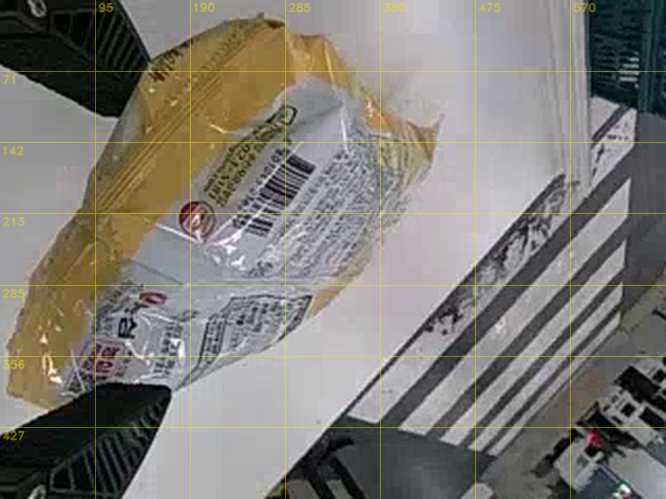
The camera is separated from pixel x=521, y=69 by 1.3 ft.
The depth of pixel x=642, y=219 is 11.8 ft.
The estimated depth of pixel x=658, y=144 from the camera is 9.5 ft.
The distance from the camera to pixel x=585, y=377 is 19.6 ft.
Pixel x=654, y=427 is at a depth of 25.5 ft.
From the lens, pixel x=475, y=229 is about 1.7 ft away.
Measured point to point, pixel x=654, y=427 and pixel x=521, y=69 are 32.0 ft apart.
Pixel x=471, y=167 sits 1.4 ft from the camera.
